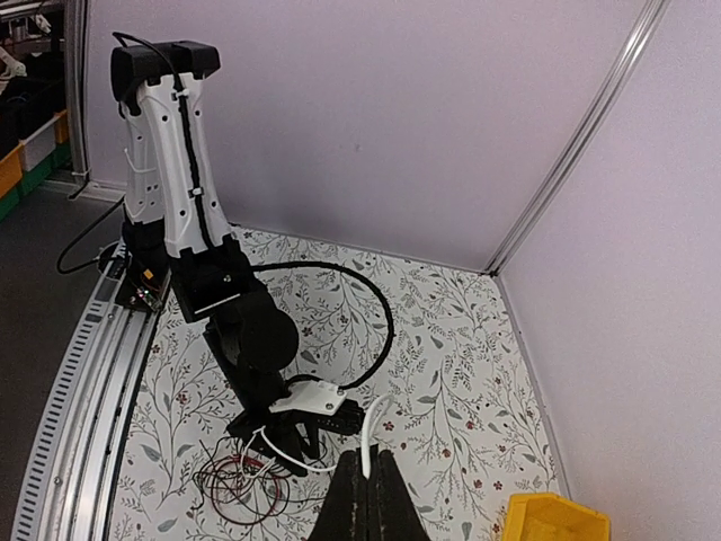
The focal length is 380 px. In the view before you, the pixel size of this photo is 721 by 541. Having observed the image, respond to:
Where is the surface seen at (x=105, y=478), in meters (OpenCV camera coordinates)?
(-0.329, 0.270, 0.364)

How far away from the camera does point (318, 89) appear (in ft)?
2.119

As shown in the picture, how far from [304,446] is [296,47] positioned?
0.622m

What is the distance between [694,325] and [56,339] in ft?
3.171

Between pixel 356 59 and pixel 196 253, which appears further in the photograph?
pixel 356 59

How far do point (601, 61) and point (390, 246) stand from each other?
63.6 centimetres

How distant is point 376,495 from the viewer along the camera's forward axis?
0.237 feet

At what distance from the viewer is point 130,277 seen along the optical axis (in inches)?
22.40

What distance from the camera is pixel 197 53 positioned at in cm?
30.7

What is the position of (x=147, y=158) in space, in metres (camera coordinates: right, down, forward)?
(-0.271, -0.138, 0.419)

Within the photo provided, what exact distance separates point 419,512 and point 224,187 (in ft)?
2.339

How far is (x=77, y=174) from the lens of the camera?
2.200 feet

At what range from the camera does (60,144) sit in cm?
65.7

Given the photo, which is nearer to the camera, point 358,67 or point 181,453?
point 181,453

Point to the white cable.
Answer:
(379, 410)

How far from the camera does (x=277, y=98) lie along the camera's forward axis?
2.139 ft

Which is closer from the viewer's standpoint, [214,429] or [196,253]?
[196,253]

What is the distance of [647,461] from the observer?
0.430 m
